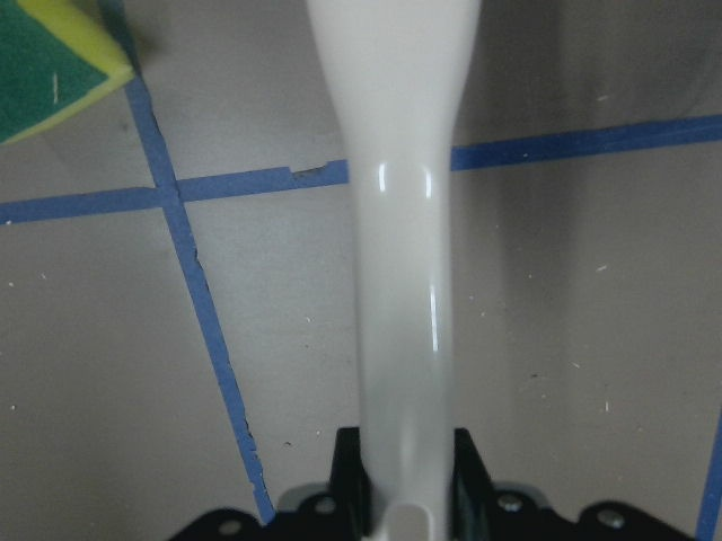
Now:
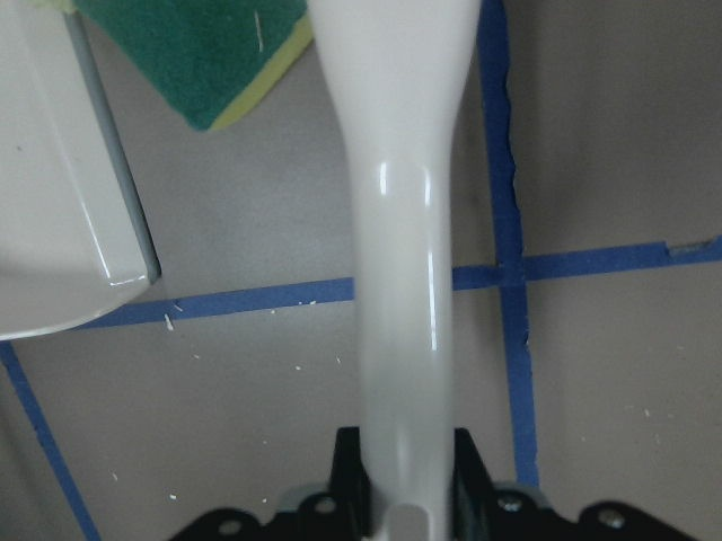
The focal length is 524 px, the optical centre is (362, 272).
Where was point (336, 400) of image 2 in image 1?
[51, 313]
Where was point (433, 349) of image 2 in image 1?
moved
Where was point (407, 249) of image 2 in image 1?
moved
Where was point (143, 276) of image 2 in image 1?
out of view
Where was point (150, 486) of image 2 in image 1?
out of view
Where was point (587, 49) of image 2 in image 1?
out of view
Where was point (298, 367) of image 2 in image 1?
[11, 284]
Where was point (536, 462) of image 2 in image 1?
[229, 365]
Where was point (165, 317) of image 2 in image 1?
out of view
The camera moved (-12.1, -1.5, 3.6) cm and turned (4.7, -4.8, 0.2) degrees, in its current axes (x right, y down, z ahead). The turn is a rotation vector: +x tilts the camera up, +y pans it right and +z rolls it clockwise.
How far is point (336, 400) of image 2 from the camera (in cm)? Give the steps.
Same point in image 1: (51, 313)
Lens distortion: small
Without the rotation = (51, 313) rotated by (-4.7, 4.8, -0.2) degrees = (105, 355)
Disparity in x = 105 − 336 = -231 px
Pixels from centre = 105 − 362 = -257 px
Depth = (focal length × move right − pixels from centre × move ahead) ÷ disparity = (524 × (-12.1) − (-257) × 3.6) ÷ (-231) = (-6340.4 − (-925.2)) ÷ (-231) = -5415.2 ÷ (-231) = 23.4 cm
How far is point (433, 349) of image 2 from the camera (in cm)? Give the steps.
Same point in image 1: it moved, so can't triangulate
Depth by eye ≈ 11.3 cm
